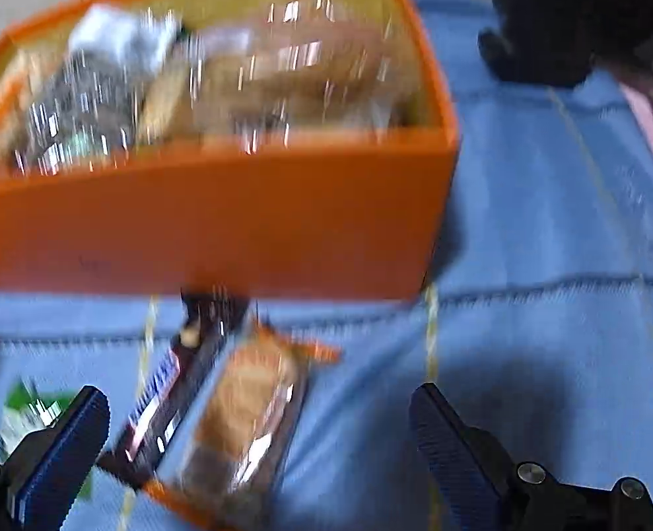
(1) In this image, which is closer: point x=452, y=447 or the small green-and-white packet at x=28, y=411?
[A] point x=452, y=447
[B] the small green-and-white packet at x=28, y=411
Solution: A
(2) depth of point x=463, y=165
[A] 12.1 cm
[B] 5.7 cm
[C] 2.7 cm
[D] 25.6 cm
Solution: D
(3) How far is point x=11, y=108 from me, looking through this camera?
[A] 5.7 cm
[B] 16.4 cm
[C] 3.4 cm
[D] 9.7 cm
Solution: B
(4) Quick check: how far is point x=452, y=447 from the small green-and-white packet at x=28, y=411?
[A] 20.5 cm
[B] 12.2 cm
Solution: A
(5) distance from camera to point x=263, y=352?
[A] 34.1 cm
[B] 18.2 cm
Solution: B
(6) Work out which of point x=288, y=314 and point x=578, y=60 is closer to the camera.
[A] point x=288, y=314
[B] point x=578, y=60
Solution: A
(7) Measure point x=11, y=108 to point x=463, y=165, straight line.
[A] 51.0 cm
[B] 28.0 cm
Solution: B
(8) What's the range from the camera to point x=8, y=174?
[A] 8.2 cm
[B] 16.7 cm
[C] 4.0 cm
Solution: B
